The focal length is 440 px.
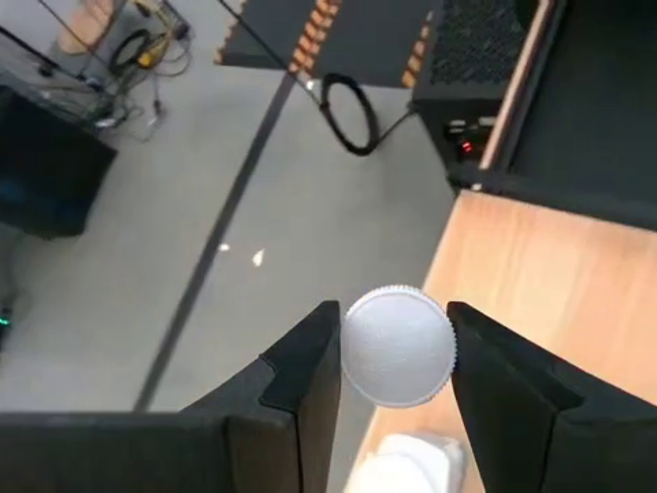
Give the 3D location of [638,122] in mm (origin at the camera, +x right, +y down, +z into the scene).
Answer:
(299, -120, 407)

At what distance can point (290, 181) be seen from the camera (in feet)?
5.30

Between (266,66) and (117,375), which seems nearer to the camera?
(117,375)

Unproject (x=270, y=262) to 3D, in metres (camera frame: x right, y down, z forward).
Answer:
(-0.198, 0.055, 1.544)

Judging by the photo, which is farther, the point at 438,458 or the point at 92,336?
the point at 92,336

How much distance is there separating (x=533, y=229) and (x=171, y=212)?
174.3 cm

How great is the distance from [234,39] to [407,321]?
2.18 meters

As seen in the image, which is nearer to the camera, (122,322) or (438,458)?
(438,458)

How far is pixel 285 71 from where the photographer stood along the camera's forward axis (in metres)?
1.81

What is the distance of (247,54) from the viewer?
76.38 inches

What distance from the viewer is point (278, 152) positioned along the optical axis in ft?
5.53

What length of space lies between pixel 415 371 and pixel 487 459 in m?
0.02

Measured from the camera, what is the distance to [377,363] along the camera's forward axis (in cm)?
9.1

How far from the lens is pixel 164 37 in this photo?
7.202ft

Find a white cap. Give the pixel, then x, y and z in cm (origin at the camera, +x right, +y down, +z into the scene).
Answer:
(396, 347), at (1.4, 2.1, 9.0)

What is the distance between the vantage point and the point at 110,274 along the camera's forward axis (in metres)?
1.89

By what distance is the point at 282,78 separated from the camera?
5.908ft

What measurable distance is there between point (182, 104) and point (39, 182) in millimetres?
665
